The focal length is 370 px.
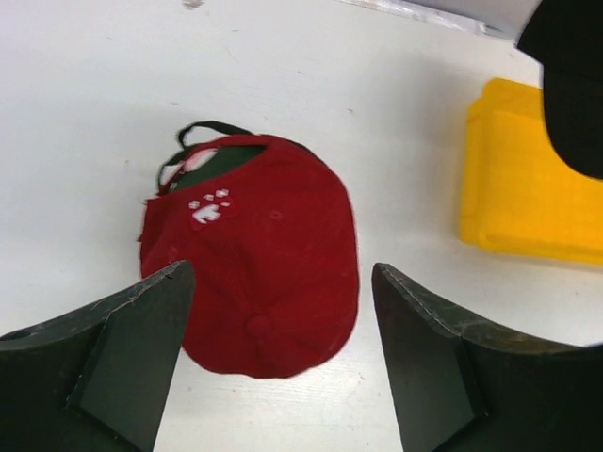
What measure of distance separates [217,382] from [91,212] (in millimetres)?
266

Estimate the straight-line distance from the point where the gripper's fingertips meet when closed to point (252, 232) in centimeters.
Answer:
9.5

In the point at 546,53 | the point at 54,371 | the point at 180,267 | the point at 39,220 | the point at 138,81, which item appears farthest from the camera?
the point at 138,81

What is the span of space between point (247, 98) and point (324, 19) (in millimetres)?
175

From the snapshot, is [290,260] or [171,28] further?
[171,28]

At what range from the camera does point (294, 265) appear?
248mm

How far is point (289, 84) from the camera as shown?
1.721 ft

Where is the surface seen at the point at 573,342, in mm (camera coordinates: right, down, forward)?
(439, 177, 575)

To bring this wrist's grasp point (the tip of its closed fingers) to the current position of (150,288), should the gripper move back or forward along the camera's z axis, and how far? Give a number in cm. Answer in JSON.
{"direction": "back", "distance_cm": 3.9}

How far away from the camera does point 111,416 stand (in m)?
0.087

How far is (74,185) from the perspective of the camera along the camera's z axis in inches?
17.99

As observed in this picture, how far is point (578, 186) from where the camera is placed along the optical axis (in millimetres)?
607

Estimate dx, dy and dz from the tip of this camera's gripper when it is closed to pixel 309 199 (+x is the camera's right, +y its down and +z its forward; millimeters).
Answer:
(16, -38, 115)

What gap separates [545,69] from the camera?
0.324 meters

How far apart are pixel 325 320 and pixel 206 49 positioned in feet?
1.371

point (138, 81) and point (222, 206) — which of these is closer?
point (222, 206)

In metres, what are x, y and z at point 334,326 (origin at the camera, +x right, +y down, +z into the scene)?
(0.031, 0.074, 0.281)

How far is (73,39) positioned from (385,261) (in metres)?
0.511

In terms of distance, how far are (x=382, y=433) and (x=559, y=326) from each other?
32.9 cm

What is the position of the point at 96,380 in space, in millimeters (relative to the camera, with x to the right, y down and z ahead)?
(-43, 33, 80)

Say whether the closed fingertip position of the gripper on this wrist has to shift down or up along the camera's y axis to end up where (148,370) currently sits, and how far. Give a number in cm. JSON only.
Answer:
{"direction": "down", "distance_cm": 2.4}

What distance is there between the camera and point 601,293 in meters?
0.594

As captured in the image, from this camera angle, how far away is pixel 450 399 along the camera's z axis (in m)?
0.074

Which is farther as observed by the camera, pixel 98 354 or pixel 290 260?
pixel 290 260

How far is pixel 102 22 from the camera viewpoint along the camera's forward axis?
483mm

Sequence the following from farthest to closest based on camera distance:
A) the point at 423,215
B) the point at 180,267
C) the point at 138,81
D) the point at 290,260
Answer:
the point at 423,215 > the point at 138,81 > the point at 290,260 > the point at 180,267

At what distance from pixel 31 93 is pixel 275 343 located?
1.471ft
